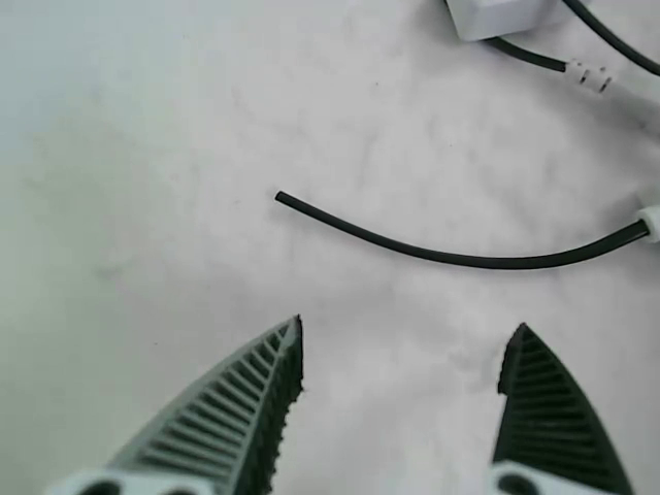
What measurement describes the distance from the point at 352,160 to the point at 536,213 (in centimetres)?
6.8

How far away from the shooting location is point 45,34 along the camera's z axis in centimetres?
19.7

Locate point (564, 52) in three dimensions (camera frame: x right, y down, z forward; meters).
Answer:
(0.084, -0.071, 0.169)

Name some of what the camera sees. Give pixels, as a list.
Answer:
- black cable [454, 257]
- white socket [495, 15]

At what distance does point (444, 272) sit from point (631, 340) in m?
0.064

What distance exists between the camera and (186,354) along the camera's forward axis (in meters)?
0.171

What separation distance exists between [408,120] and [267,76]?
0.190 ft

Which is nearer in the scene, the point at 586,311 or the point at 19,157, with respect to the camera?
the point at 586,311

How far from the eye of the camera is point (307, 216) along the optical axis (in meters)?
0.172

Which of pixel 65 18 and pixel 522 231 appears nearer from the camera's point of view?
pixel 522 231

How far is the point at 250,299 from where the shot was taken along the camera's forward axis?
0.171 metres

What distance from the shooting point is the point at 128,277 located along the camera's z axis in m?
0.178

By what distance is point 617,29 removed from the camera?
0.551ft

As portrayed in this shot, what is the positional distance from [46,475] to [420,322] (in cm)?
14.8

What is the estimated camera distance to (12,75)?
0.644 ft

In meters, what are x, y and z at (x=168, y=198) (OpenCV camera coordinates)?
(-0.063, -0.019, 0.180)

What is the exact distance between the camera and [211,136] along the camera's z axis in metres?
0.181
